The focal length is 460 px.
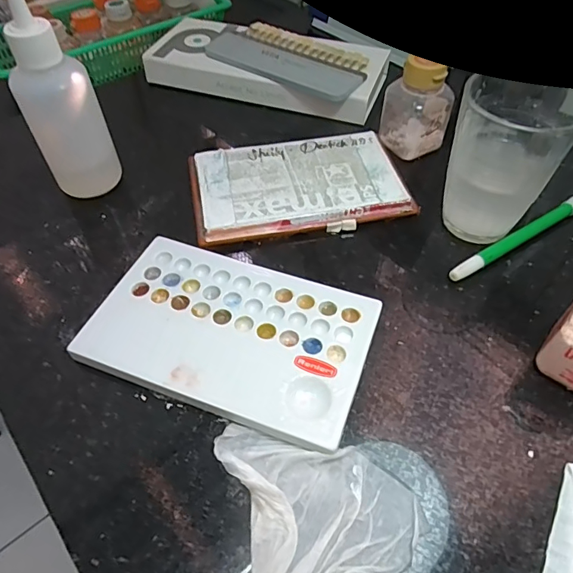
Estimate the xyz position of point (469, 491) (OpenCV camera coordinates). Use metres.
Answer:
(0.085, 0.095, 0.215)

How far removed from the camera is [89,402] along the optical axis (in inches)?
9.67

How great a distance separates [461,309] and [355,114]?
0.201m

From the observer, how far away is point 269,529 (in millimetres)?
205

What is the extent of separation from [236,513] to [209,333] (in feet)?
0.306

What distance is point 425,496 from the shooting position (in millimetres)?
214

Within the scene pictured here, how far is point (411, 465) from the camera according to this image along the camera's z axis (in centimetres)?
22.3

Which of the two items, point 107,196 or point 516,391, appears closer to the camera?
point 516,391

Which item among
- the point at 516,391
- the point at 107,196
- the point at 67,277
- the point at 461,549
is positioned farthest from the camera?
the point at 107,196

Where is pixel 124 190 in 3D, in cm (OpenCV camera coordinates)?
(-12.3, -7.2, 35.0)

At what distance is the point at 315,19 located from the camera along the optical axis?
0.510m

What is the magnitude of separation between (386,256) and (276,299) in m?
0.085

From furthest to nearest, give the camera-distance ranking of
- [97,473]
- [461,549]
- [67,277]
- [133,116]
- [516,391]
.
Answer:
1. [133,116]
2. [67,277]
3. [516,391]
4. [97,473]
5. [461,549]

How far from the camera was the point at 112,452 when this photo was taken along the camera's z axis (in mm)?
230

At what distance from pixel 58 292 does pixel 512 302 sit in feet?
0.924

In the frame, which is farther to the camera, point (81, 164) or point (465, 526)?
point (81, 164)

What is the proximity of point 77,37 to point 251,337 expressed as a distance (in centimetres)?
48.8

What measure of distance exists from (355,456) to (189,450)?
0.082m

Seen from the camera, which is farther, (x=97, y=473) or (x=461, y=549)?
(x=97, y=473)

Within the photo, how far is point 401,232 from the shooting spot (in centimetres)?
32.0

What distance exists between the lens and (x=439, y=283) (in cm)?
29.1

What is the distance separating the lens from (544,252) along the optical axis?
0.306 meters

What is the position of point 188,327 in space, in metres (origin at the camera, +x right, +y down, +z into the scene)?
(-0.056, 0.023, 0.262)
